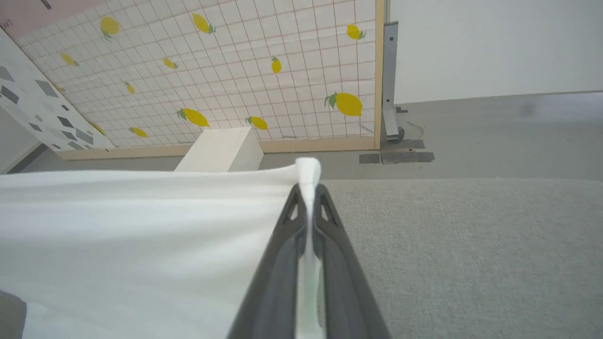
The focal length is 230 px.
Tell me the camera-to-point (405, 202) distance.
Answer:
28.2 cm.
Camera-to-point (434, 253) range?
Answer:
22.8 cm.
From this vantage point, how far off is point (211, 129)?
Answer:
94.4 cm.
